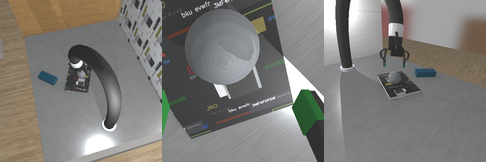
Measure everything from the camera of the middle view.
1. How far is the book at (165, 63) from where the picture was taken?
17.3 centimetres.
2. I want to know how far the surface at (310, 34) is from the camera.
Approximately 21.1 centimetres.
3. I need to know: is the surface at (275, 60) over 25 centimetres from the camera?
No.
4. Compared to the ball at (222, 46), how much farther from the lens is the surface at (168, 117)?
The gap is 12.1 centimetres.
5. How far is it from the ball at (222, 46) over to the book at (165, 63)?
It comes to 9.7 centimetres.
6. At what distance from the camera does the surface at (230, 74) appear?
12.4 centimetres, roughly.
